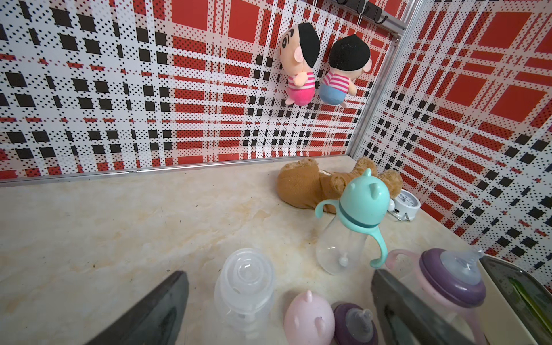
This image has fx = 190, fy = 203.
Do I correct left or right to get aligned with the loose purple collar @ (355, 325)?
Right, no doubt.

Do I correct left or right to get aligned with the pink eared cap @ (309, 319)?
Right, no doubt.

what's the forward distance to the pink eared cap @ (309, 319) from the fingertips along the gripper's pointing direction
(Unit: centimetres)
About 7.6 cm.

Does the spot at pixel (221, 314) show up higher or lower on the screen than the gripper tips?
The spot at pixel (221, 314) is lower in the photo.

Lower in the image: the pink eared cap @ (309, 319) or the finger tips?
The pink eared cap @ (309, 319) is lower in the image.

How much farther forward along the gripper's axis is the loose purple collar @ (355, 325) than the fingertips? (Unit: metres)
About 0.087 m.

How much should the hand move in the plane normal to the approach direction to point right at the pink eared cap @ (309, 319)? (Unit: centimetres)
The gripper should go 3.9 cm right and 17.9 cm down.

